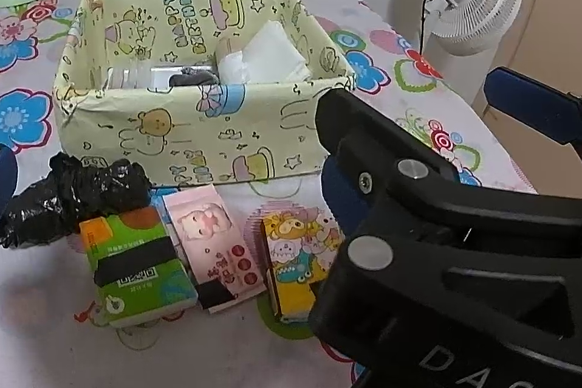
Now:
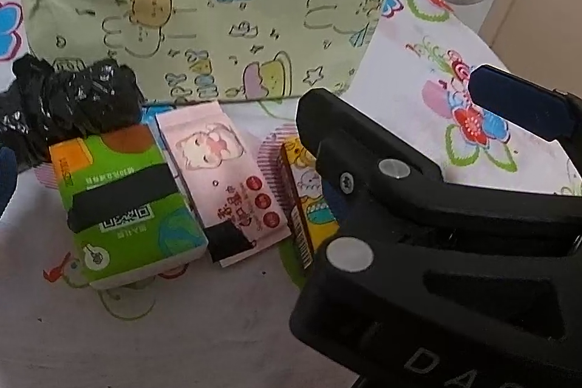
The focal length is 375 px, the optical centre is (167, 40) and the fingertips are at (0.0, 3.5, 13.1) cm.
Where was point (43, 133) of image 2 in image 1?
[74, 213]
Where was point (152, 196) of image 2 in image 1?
[157, 261]
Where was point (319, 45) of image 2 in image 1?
[295, 140]
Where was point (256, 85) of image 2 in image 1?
[243, 171]
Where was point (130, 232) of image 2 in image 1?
[140, 287]
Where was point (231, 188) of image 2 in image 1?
[219, 254]
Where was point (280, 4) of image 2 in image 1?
[258, 114]
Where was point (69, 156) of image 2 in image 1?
[95, 231]
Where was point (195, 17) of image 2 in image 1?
[190, 128]
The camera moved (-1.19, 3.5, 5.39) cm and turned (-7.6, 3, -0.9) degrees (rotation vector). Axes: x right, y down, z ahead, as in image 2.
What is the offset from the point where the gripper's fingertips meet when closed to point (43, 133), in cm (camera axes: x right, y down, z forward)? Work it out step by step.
In image 1: (74, 213)
Lens distortion: too large to triangulate
Depth ≈ 17.2 cm
Right of the camera ≈ -6.0 cm
Down from the camera ≈ 4.5 cm
From the fingertips = (right, down, depth) − fingertips = (-6.0, 4.5, 17.2) − (0.0, 3.5, 13.1) = (-6.0, 1.0, 4.1) cm
Between the fingers? no
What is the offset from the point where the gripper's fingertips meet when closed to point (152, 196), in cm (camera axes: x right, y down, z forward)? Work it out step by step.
In image 1: (157, 261)
Lens distortion: too large to triangulate
Depth ≈ 15.7 cm
Right of the camera ≈ -0.6 cm
Down from the camera ≈ 6.9 cm
From the fingertips = (right, down, depth) − fingertips = (-0.6, 6.9, 15.7) − (0.0, 3.5, 13.1) = (-0.6, 3.4, 2.6) cm
Between the fingers? no
